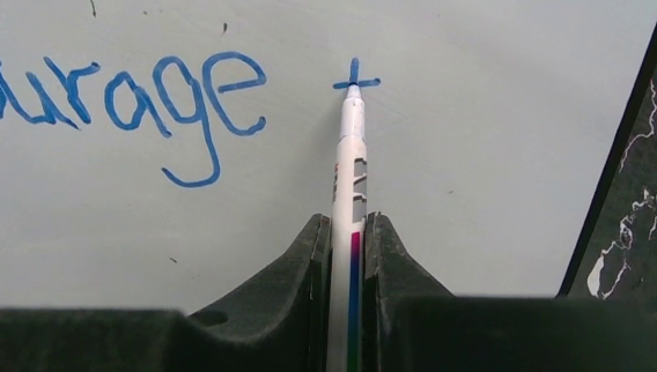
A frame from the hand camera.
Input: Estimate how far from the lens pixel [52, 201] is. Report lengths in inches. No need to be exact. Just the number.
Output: 9
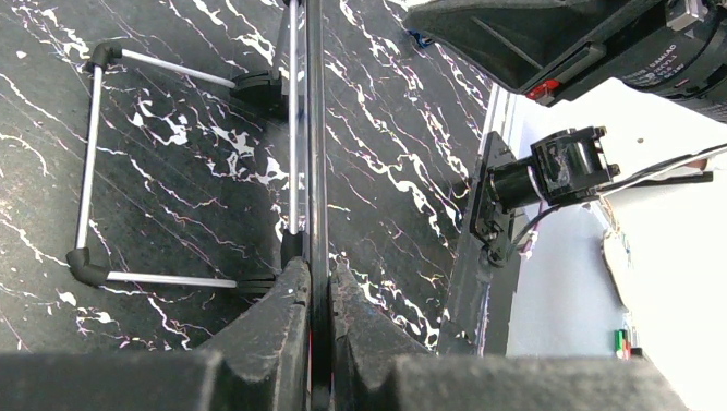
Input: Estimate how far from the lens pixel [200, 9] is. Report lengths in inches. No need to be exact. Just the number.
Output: 15
